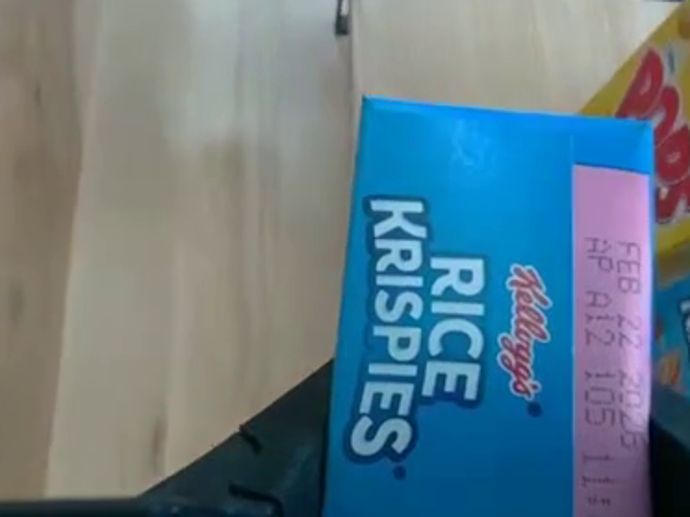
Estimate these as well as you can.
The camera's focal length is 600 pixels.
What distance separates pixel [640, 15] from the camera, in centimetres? About 29.7cm.
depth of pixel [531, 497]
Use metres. About 0.070m.
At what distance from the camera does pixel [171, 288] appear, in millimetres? About 276mm.
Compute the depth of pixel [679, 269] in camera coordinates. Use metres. About 0.186m.
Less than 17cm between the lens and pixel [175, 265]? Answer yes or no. No.
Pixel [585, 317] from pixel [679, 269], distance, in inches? About 5.4in.
